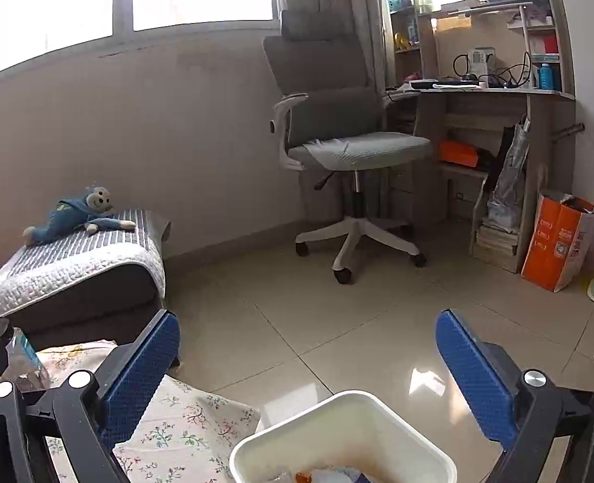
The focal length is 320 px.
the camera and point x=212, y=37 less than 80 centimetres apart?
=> No.
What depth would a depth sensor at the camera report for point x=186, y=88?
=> Roughly 116.6 centimetres.
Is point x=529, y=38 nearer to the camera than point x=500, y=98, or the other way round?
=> Point x=529, y=38.
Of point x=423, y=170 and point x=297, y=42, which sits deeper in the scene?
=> Point x=423, y=170.
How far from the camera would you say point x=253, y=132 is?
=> Roughly 136.9 centimetres.
